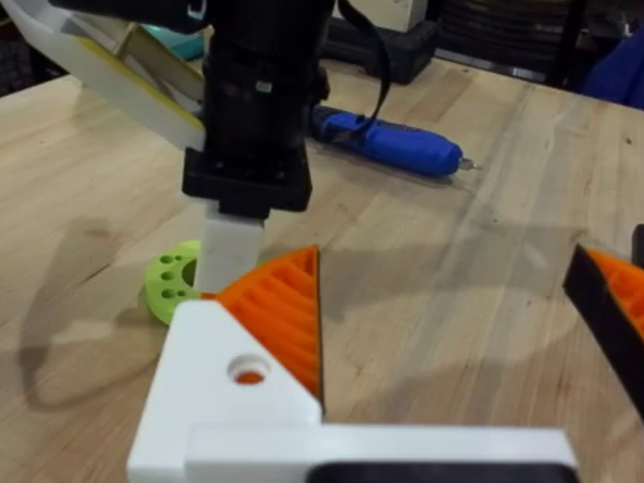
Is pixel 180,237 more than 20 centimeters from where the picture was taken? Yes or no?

Yes.

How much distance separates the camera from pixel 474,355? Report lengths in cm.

38.0

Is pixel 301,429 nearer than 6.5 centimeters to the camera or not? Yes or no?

No.

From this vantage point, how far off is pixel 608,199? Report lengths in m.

0.586

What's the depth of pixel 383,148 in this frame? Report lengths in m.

0.572

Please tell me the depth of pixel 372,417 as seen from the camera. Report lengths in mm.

331

